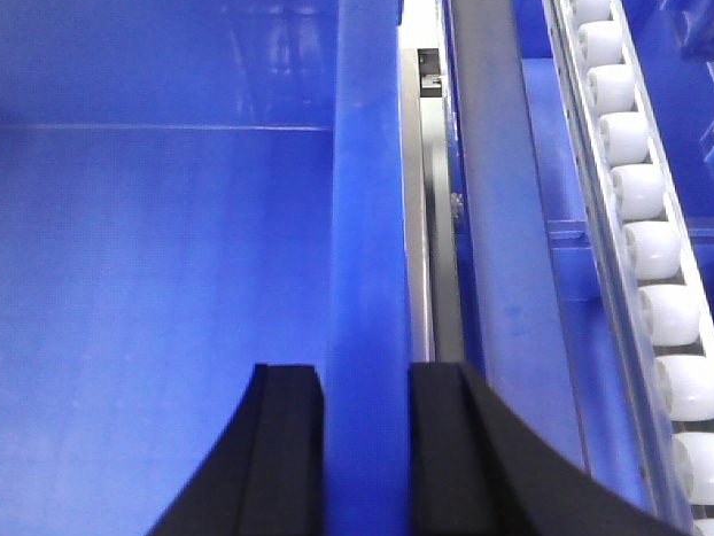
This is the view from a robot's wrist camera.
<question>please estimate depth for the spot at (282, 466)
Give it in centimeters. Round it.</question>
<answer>8 cm</answer>
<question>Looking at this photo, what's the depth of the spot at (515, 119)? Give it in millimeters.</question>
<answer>286 mm</answer>
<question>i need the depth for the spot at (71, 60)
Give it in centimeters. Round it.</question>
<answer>28 cm</answer>
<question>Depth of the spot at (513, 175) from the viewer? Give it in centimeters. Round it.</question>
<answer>27 cm</answer>
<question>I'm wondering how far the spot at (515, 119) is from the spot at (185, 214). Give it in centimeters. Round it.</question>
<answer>18 cm</answer>
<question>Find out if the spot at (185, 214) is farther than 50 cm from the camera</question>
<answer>Nope</answer>
